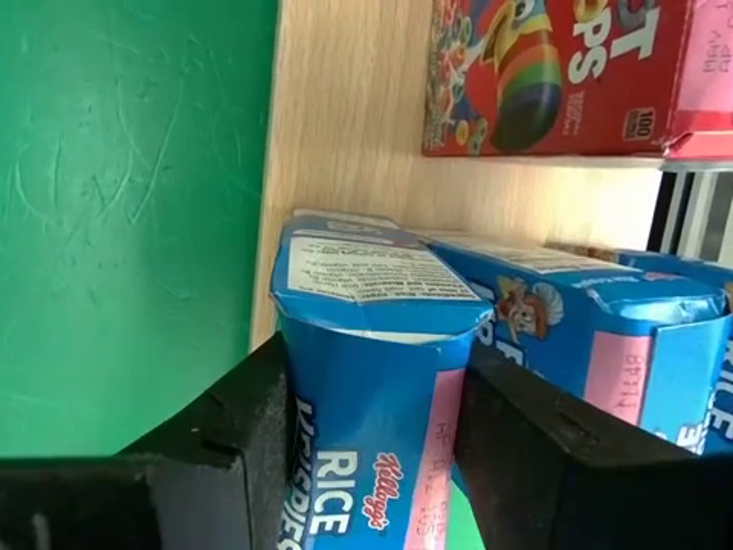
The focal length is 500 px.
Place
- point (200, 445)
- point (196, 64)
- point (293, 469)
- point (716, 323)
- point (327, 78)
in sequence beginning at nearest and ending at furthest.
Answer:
point (200, 445)
point (293, 469)
point (716, 323)
point (327, 78)
point (196, 64)

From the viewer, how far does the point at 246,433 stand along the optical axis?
0.063 m

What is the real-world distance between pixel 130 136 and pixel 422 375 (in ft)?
0.634

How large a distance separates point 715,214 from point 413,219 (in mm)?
213

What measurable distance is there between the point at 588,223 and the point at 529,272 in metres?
0.142

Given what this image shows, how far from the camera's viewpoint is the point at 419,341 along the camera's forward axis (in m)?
0.083

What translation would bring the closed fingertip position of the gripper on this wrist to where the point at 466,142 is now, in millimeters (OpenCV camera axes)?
(32, -65, 68)

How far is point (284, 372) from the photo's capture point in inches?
3.30

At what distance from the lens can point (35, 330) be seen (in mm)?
221

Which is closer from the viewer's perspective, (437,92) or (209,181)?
(437,92)

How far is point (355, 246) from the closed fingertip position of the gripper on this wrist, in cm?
2.8

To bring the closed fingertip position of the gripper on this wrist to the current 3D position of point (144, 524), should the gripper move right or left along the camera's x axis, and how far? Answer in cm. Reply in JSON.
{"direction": "left", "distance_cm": 1.9}

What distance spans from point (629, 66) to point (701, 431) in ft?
0.272

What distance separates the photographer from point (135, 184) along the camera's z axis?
221 mm

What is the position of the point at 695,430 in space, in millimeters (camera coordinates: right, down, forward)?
(72, 34, 113)

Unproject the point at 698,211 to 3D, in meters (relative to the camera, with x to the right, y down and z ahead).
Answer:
(0.193, -0.037, 0.301)

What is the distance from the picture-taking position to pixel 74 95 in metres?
0.206

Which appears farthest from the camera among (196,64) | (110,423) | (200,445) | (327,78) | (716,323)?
(110,423)

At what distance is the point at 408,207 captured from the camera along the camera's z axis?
21.7 centimetres

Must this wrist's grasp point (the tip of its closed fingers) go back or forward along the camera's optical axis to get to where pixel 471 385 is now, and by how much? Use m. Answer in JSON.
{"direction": "back", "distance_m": 0.022}

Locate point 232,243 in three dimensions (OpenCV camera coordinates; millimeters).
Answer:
(-66, -15, 240)

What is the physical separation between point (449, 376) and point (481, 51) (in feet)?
0.414

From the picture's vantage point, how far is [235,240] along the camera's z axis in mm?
240

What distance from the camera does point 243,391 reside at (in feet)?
0.243

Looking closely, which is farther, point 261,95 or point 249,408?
point 261,95

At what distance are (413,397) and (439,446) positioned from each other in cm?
1.2
